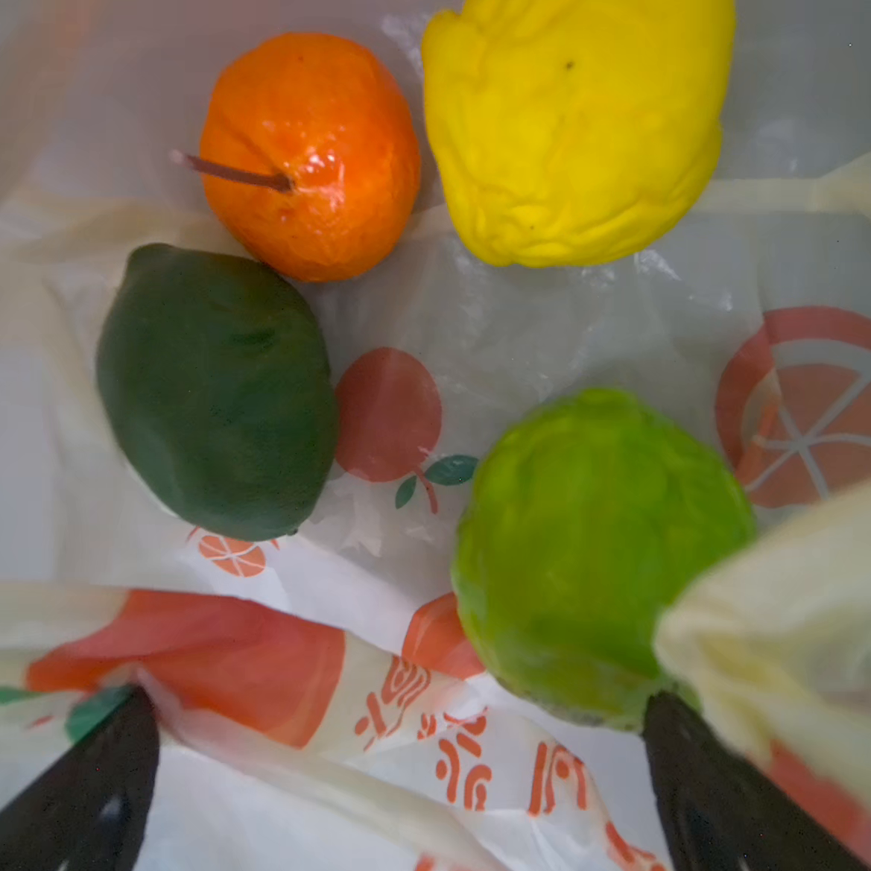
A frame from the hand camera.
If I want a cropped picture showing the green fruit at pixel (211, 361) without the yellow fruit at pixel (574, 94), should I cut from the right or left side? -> Right
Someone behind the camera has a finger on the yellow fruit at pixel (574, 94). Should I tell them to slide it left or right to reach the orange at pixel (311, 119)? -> Left
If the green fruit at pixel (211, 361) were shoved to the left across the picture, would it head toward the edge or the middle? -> The edge
